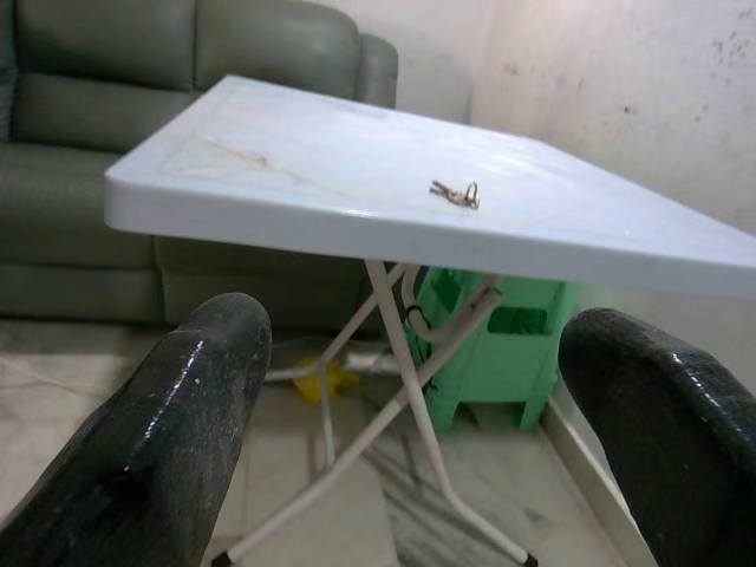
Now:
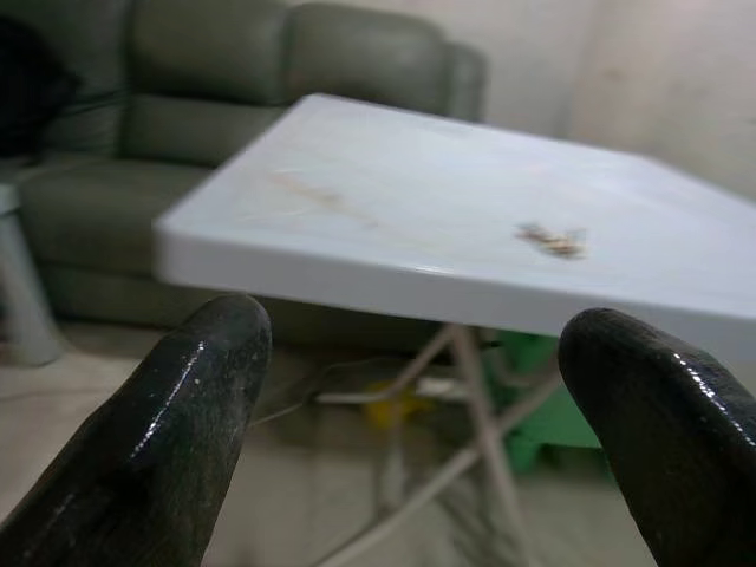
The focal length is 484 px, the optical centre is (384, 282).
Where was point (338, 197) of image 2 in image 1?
[269, 159]
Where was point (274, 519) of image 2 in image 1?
hidden
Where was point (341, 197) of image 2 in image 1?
[272, 159]
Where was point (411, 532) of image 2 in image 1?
[345, 490]
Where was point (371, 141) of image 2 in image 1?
[292, 117]
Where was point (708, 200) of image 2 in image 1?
[586, 171]
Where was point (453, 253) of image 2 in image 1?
[375, 201]
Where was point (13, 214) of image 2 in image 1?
out of view
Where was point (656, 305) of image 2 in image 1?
[541, 238]
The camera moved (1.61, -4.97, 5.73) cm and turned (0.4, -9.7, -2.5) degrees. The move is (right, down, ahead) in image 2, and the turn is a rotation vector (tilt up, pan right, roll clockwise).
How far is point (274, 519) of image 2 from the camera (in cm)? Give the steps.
In image 1: hidden, so can't triangulate
Depth ≈ 92.5 cm
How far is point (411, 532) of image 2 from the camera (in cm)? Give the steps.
In image 1: (345, 490)
Lens distortion: small
With the camera's turn undone = (345, 490) rotated by (-0.4, 9.7, 2.5) degrees = (418, 494)
Parallax in y = 494 - 532 = -38 px
Pixels from centre = 494 - 282 = 212 px
Depth = (focal length · move down - pixels from centre · move ahead) / parallax = (484 · (-4.97) - 212 · 5.73) / (-38) = (-2405.48 - 1214.76) / (-38) = -3620.24 / (-38) = 95.3 cm
